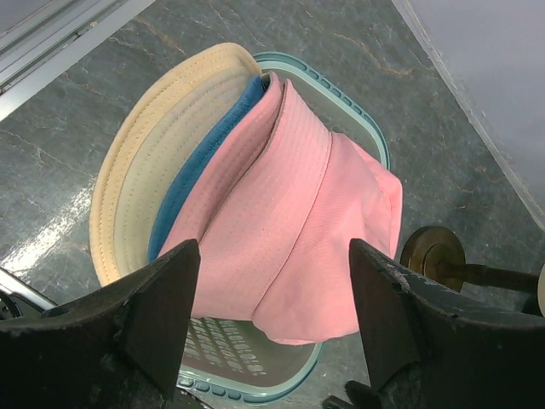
Q: If only the right half of the picture were blacked out, would the beige fabric hat at [190, 98] be mostly blacked out too?
A) yes B) no
A: B
Q: If you numbered the pink fabric bucket hat at [275, 209] and the beige fabric hat at [190, 98] from left to right, which would get number 1: the beige fabric hat at [190, 98] or the pink fabric bucket hat at [275, 209]?
A) the pink fabric bucket hat B) the beige fabric hat
A: B
